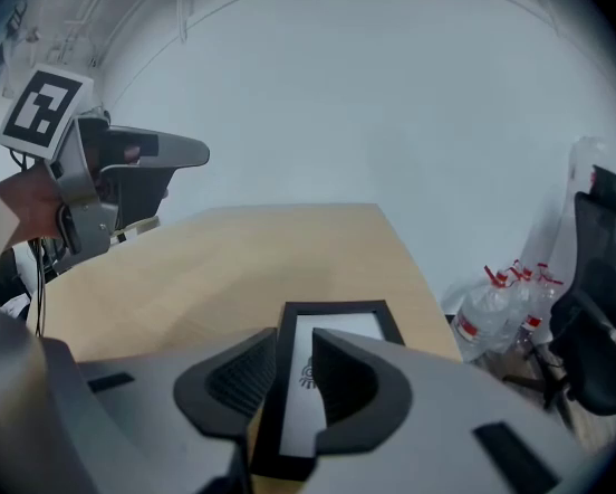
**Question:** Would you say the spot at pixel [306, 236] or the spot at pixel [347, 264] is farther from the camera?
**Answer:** spot at pixel [306, 236]

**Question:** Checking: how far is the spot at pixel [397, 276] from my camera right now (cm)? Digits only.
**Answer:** 24.8

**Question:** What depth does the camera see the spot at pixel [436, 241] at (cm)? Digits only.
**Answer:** 69.7

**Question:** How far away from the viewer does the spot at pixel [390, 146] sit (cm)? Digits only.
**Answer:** 60.1

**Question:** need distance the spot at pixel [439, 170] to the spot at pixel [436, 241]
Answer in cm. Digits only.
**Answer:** 32.0

